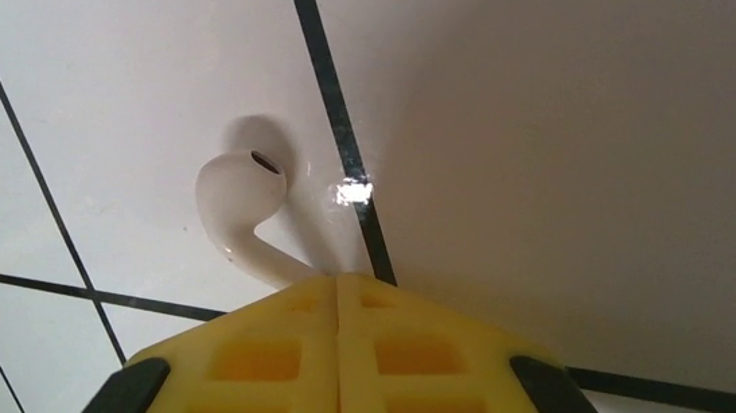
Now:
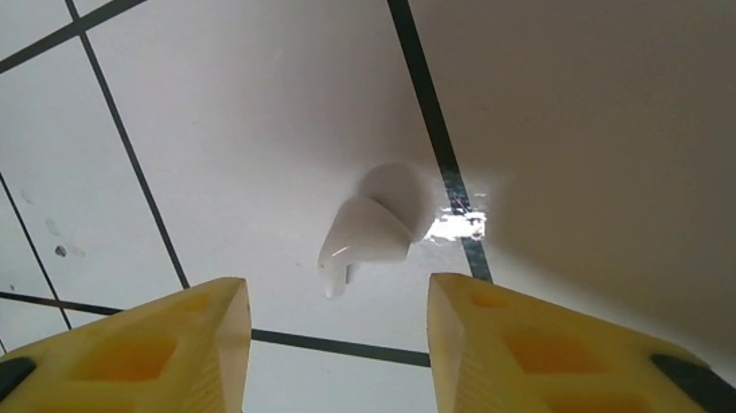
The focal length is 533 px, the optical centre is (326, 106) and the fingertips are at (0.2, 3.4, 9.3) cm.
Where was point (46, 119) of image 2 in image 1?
out of view
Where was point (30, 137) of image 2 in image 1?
out of view
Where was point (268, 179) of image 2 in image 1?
[149, 133]
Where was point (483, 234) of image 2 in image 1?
[376, 199]
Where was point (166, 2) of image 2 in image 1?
out of view
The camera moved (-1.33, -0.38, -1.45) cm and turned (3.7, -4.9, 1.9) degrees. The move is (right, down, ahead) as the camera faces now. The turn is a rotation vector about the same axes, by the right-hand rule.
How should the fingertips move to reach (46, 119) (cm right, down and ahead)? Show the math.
Match in image 1: out of view, so can't triangulate
Depth ≈ 18.2 cm
Right of the camera = (x − centre x) × depth ÷ focal length = (46 − 326) × 18.2 ÷ 533 = -9.6 cm
Down from the camera = (y − centre y) × depth ÷ focal length = (119 − 106) × 18.2 ÷ 533 = 0.4 cm
Offset = (right, down, depth) − fingertips = (-9.6, 0.4, 18.2) − (0.2, 3.4, 9.3) = (-9.8, -3.0, 8.9) cm
Is that point where the fingertips would close? no
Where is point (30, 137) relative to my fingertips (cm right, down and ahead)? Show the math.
Match in image 1: out of view, so can't triangulate
Depth ≈ 19.3 cm
Right of the camera = (x − centre x) × depth ÷ focal length = (30 − 326) × 19.3 ÷ 533 = -10.7 cm
Down from the camera = (y − centre y) × depth ÷ focal length = (137 − 106) × 19.3 ÷ 533 = 1.1 cm
Offset = (right, down, depth) − fingertips = (-10.7, 1.1, 19.3) − (0.2, 3.4, 9.3) = (-10.9, -2.3, 10.0) cm
Is that point where the fingertips would close? no
